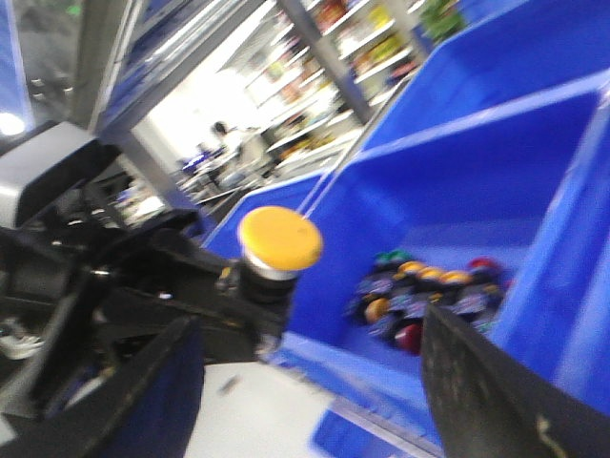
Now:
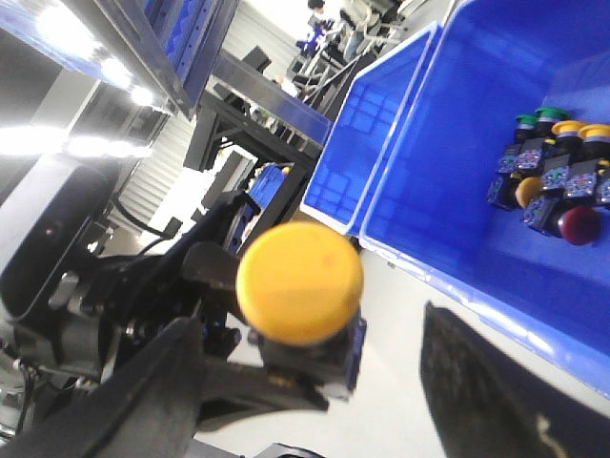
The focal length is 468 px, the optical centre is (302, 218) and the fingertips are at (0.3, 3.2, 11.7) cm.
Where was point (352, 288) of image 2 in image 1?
[316, 248]
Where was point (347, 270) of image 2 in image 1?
[314, 239]
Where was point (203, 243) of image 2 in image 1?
[170, 229]
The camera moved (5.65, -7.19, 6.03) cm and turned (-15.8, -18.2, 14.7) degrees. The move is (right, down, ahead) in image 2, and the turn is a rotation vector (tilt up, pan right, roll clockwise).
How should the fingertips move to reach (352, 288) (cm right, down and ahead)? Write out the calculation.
In image 1: (316, 248)
Lens distortion: small
Without the rotation = (316, 248) rotated by (15.8, 18.2, -14.7) degrees = (463, 90)
Parallax in y = 90 − 288 = -198 px
Pixels from centre = 90 − 218 = -128 px
Depth = (focal length × move down − pixels from centre × move ahead) ÷ parallax = (468 × (-7.19) − (-128) × 6.03) ÷ (-198) = (-3364.92 − (-771.84)) ÷ (-198) = -2593.08 ÷ (-198) = 13.1 cm
Right of the camera = (x − centre x) × depth ÷ focal length = (352 − 302) × 13.1 ÷ 468 = 1.4 cm
Down from the camera = (y − centre y) × depth ÷ focal length = (288 − 218) × 13.1 ÷ 468 = 2.0 cm
From the fingertips = (right, down, depth) − fingertips = (1.4, 2.0, 13.1) − (0.3, 3.2, 11.7) = (1.1, -1.2, 1.4) cm
Would closing now pinch that exact spot? no
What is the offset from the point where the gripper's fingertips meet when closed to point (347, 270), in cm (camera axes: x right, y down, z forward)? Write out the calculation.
In image 1: (314, 239)
Lens distortion: small
Without the rotation = (314, 239) rotated by (15.8, 18.2, -14.7) degrees = (459, 81)
Parallax in y = 81 − 270 = -189 px
Pixels from centre = 81 − 218 = -137 px
Depth = (focal length × move down − pixels from centre × move ahead) ÷ parallax = (468 × (-7.19) − (-137) × 6.03) ÷ (-189) = (-3364.92 − (-826.11)) ÷ (-189) = -2538.81 ÷ (-189) = 13.4 cm
Right of the camera = (x − centre x) × depth ÷ focal length = (347 − 302) × 13.4 ÷ 468 = 1.3 cm
Down from the camera = (y − centre y) × depth ÷ focal length = (270 − 218) × 13.4 ÷ 468 = 1.5 cm
From the fingertips = (right, down, depth) − fingertips = (1.3, 1.5, 13.4) − (0.3, 3.2, 11.7) = (1.0, -1.7, 1.7) cm
Would closing now pinch that exact spot? no
